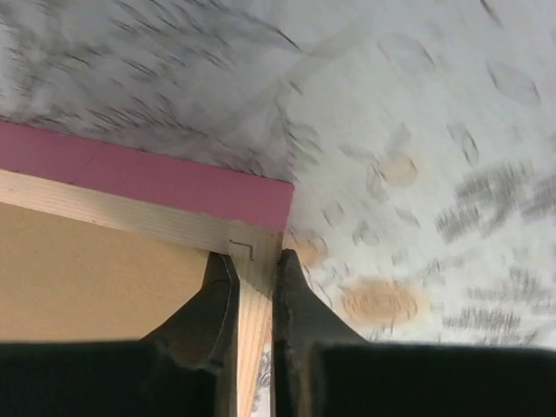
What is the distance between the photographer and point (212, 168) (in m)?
0.135

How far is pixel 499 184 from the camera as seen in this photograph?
4.77 inches

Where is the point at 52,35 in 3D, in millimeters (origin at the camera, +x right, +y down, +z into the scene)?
(-58, -45, 114)

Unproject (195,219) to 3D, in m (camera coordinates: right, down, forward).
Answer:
(-0.022, 0.003, 0.121)

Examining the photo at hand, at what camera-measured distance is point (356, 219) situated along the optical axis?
0.140 meters

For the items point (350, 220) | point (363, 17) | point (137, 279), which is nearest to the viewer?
point (363, 17)

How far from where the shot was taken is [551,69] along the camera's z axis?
9.8 centimetres

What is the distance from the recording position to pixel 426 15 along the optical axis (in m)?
0.095

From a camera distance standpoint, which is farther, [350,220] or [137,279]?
[137,279]

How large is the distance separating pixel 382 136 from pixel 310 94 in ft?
0.071

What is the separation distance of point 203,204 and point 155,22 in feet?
0.154

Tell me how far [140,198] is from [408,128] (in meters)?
0.072

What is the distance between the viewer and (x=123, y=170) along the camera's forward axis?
5.08 inches

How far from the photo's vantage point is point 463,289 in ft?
0.505

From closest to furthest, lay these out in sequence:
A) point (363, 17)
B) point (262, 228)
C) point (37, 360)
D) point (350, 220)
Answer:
point (37, 360) < point (363, 17) < point (262, 228) < point (350, 220)

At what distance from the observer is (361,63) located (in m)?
0.104

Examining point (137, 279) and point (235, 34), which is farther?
point (137, 279)

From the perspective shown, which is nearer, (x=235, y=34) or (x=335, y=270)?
(x=235, y=34)

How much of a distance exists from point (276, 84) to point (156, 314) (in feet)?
0.380

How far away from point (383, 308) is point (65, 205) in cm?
11.5

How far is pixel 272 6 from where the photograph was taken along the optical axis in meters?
0.099

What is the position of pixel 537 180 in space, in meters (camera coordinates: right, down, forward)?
(0.067, -0.007, 0.118)

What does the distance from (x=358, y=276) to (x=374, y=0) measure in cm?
9.3
